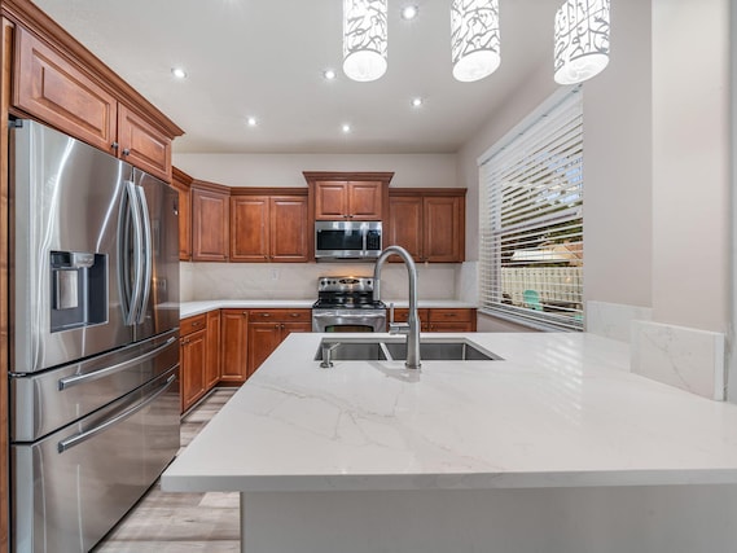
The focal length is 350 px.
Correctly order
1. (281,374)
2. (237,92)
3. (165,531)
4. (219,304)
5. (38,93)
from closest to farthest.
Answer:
1. (281,374)
2. (38,93)
3. (165,531)
4. (237,92)
5. (219,304)

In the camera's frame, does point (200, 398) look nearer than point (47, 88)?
No

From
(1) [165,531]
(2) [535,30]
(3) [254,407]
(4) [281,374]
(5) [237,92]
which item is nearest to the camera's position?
(3) [254,407]

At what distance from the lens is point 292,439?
2.04 feet

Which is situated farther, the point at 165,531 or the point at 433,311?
the point at 433,311

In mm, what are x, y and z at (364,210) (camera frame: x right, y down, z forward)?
(-49, -718, 3833)

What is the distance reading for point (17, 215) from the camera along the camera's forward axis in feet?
3.88

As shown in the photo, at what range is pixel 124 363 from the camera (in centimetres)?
162

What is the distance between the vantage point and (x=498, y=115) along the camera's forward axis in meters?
3.15

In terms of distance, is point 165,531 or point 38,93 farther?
point 165,531

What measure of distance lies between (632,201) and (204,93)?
3.02m

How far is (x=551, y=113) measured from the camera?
245 cm

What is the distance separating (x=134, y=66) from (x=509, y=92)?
280 centimetres

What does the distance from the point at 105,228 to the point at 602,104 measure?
2510 mm

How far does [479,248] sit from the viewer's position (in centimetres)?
372

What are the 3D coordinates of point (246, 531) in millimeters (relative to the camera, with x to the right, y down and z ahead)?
(-240, 501, 683)

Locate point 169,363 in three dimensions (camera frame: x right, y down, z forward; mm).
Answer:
(-1186, 515, 2050)

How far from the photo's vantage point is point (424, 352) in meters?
1.63

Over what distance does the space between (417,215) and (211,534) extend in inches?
130

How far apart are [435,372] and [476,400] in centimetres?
24

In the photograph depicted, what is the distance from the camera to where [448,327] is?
12.1ft

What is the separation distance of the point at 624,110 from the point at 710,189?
115 centimetres

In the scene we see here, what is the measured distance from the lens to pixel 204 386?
3144 mm
